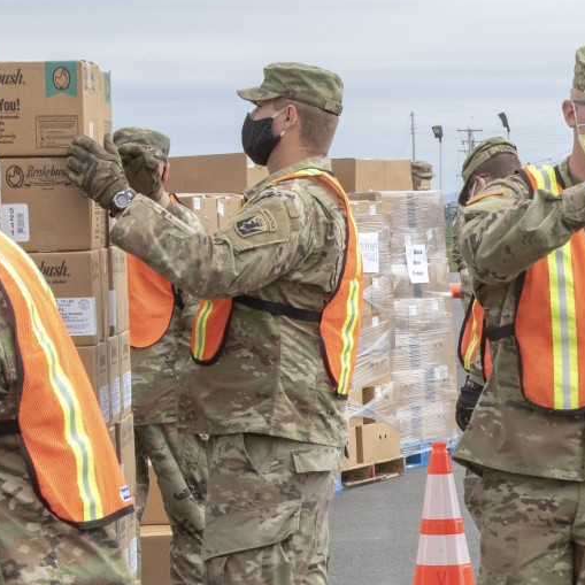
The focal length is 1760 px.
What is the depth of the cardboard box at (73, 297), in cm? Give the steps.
Endpoints: (81, 251), (81, 345)
Actual size ≈ 27.5 cm
Size in the image = 345 - 251 = 94 px
Depth = focal length · actual size / size in the image = 1760 · 27.5 / 94 = 514.9 cm
